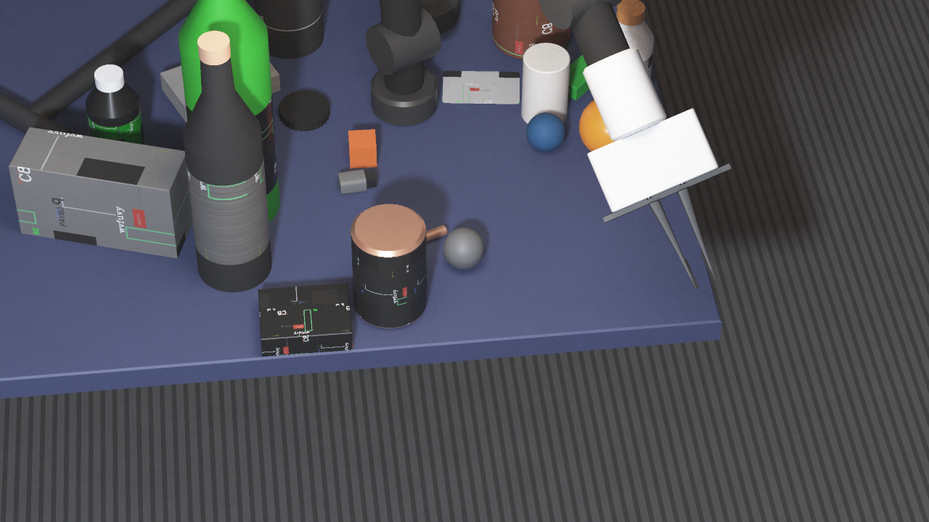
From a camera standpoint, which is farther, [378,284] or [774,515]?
[774,515]

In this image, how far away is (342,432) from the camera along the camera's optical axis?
117.71 inches

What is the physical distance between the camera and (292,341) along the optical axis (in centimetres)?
220.8

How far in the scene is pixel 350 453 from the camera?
2964 millimetres

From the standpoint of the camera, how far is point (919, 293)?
3.178 metres

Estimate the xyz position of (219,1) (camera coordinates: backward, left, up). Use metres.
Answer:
(-2.157, 0.236, 0.250)

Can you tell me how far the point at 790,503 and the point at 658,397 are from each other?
0.793 feet

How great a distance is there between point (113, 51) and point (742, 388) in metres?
1.028

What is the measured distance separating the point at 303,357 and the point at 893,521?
1006 mm

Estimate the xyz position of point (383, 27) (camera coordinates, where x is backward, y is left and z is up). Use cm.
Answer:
(-238.8, 8.6, 24.9)

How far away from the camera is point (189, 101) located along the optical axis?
2.235 metres

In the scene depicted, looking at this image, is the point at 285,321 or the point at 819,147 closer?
the point at 285,321

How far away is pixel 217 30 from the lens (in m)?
2.165

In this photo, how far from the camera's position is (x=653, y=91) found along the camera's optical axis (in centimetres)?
208.7

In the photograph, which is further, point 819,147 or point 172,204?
point 819,147

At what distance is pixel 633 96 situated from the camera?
2073 millimetres

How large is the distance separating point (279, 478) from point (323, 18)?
668mm

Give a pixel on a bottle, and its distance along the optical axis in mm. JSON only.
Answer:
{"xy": [114, 107], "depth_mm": 2336}

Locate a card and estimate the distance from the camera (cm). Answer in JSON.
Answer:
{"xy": [481, 87], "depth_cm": 250.5}
